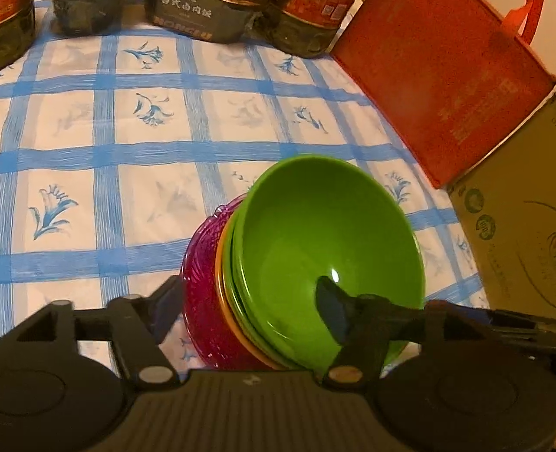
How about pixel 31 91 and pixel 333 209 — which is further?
pixel 31 91

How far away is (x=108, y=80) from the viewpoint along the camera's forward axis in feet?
1.120

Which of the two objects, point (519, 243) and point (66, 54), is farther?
point (519, 243)

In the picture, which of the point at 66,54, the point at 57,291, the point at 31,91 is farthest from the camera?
the point at 66,54

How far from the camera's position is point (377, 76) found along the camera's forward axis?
1.687ft

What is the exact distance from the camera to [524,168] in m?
0.383

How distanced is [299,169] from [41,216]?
0.245m

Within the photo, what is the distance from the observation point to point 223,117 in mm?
389

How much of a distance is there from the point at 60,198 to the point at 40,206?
0.023 m

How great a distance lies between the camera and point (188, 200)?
1.063ft

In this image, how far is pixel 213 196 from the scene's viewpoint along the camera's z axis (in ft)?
1.107

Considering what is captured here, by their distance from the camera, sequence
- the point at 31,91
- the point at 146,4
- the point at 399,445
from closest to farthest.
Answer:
the point at 399,445, the point at 31,91, the point at 146,4

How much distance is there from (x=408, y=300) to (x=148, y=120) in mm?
329

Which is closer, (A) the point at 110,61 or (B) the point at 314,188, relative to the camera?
(B) the point at 314,188

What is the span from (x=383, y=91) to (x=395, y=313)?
51.7 centimetres

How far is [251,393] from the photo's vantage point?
0.058m

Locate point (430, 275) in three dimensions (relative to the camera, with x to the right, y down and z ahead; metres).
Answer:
(0.217, 0.072, 0.421)

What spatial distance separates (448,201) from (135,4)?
648 mm

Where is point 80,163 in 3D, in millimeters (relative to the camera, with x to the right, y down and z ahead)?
(-206, -63, 288)

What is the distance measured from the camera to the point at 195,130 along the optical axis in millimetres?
364

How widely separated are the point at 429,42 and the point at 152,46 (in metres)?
0.425

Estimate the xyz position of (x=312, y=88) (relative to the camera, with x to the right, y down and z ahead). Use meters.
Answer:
(0.058, -0.220, 0.489)

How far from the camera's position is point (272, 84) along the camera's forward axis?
454 mm
